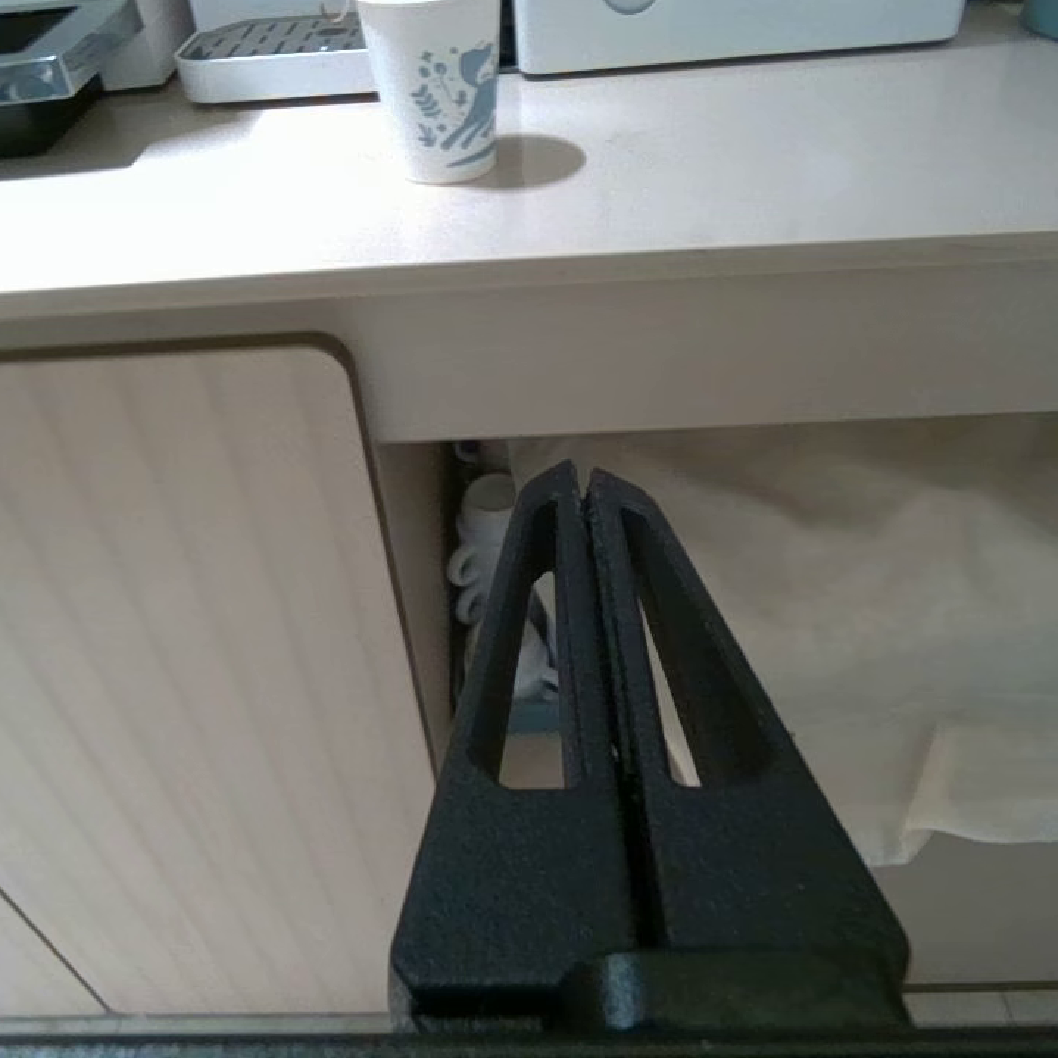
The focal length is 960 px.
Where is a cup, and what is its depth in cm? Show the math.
Position in the image: (456, 133)
Edges: (377, 91), (496, 91)
Size in pixels = 496 - 377 = 119 px
True size: about 5.8 cm
Depth = focal length * true size / size in pixels = 960 * 5.8 / 119 = 46.8 cm
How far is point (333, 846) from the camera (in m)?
0.777
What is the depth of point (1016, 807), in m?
0.748
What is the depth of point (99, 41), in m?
0.559
